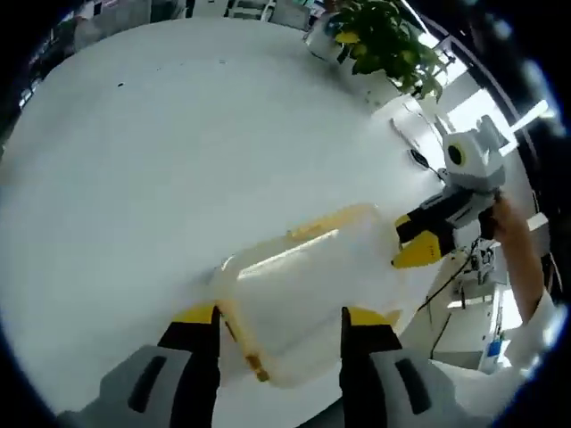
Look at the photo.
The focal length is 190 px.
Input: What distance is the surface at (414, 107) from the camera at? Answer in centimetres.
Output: I'd estimate 84.4 centimetres.
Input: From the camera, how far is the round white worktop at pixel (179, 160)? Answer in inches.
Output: Close to 7.5 inches.
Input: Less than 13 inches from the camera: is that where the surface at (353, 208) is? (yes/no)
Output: yes
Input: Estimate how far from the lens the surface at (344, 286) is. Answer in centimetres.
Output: It's about 21.8 centimetres away.
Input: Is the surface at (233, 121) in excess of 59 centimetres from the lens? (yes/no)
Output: no
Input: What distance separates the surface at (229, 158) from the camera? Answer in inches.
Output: I'd estimate 8.5 inches.
